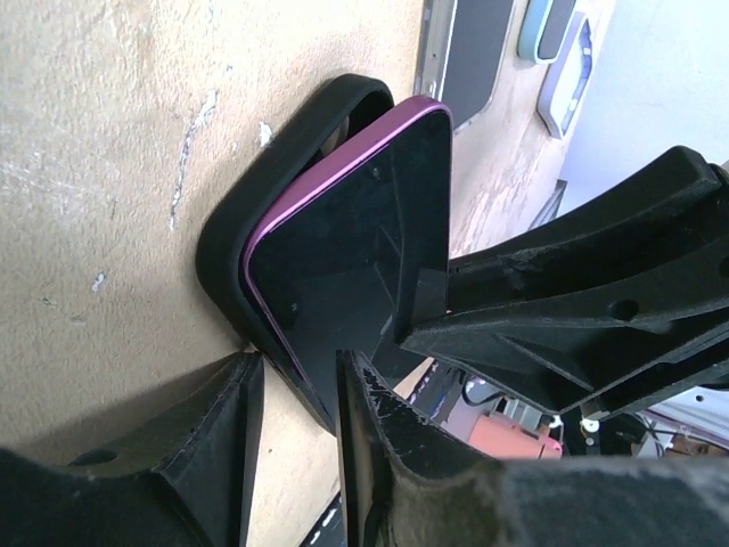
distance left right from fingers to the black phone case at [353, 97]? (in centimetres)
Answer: That's 1.5 centimetres right.
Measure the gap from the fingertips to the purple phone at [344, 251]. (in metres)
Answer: The purple phone at [344, 251] is 0.036 metres away.
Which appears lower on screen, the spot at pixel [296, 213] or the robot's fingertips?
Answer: The robot's fingertips are lower in the camera image.
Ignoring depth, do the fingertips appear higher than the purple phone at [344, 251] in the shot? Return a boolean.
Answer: False.
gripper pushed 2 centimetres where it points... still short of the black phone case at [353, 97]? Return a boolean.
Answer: True
